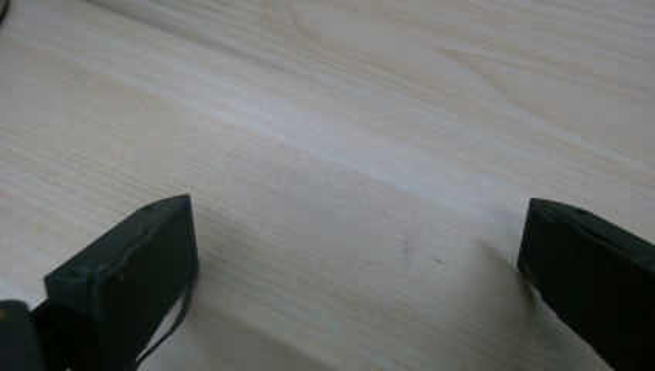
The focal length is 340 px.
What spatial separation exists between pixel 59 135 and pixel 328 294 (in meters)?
0.112

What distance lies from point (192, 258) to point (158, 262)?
23 mm

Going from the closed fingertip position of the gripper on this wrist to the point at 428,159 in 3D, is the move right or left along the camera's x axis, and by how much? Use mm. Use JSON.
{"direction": "right", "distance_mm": 27}

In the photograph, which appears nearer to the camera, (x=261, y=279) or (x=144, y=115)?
(x=261, y=279)

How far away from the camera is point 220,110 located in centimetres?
12.7

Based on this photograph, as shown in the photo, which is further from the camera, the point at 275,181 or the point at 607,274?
the point at 275,181

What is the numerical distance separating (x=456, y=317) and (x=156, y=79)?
13.7 centimetres

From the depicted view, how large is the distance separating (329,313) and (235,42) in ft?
0.380

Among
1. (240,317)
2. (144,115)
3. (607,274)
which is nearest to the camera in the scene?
(607,274)

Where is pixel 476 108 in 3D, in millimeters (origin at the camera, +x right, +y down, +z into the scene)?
(58, -29, 129)

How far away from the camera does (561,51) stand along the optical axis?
0.144 meters

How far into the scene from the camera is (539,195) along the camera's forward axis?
0.112m

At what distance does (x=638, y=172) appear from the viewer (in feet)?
0.382

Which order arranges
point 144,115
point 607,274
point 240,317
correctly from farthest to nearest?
1. point 144,115
2. point 240,317
3. point 607,274

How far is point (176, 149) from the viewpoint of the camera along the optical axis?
0.119m

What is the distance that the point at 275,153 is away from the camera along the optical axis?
0.118 meters

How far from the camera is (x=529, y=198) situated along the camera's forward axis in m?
0.112

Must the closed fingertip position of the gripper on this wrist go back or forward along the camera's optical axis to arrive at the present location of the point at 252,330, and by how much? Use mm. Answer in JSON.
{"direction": "back", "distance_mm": 20}

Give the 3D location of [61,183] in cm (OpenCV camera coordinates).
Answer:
(-8.9, -0.1, 11.2)

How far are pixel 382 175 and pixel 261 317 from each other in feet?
0.193

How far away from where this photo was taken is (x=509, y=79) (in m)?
0.136

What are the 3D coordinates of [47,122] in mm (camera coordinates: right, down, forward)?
(-103, -23, 123)

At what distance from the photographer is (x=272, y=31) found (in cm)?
14.7

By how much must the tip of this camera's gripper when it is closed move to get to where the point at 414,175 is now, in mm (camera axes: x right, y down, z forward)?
(21, -10, 3)

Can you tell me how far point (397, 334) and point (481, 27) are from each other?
5.37 inches

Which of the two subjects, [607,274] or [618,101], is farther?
[618,101]

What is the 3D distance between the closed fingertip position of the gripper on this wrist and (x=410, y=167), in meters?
0.024
